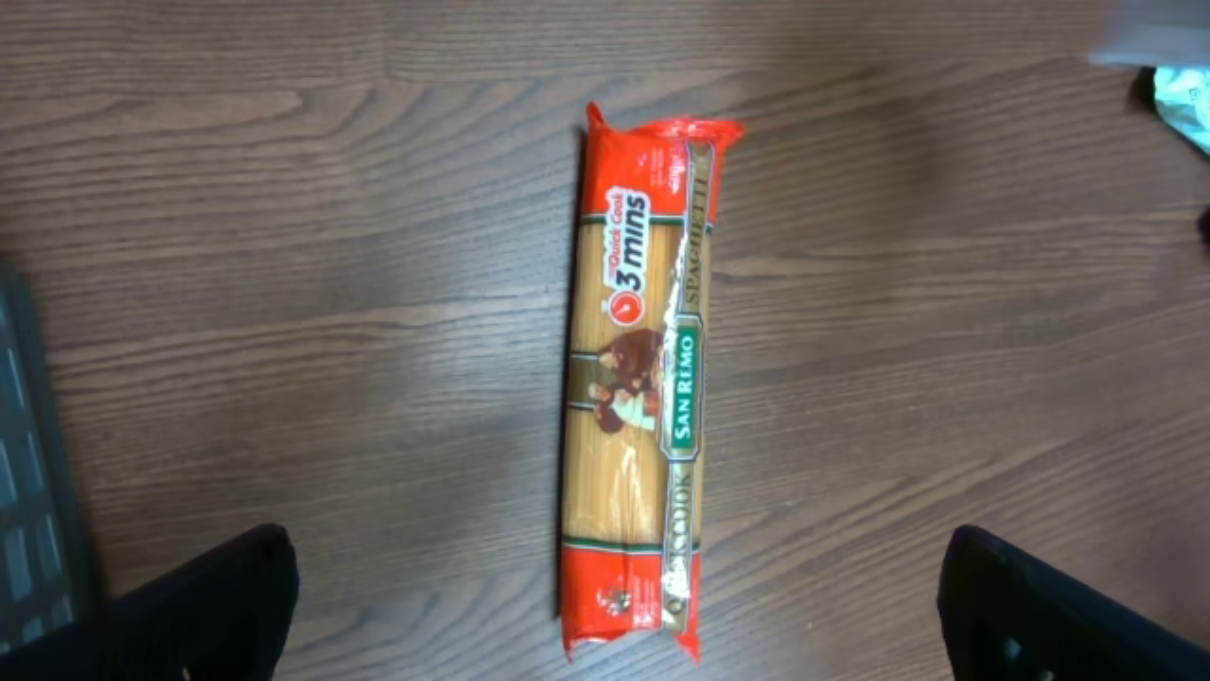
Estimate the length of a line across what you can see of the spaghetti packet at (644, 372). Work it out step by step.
Physical size ≈ 28.5 cm
Opposite edges: (623, 635), (665, 122)
Size in the image = √((665 - 623)² + (635 - 122)²) = 515 px
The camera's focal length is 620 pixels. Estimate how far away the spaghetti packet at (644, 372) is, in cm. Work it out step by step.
Depth = focal length · physical size / size in the image = 620 · 28.5 / 515 = 34.3 cm
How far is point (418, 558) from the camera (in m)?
0.345
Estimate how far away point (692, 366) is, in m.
0.336
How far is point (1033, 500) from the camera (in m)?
0.449
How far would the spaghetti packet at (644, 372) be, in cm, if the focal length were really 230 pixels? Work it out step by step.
Depth = focal length · physical size / size in the image = 230 · 28.5 / 515 = 12.7 cm
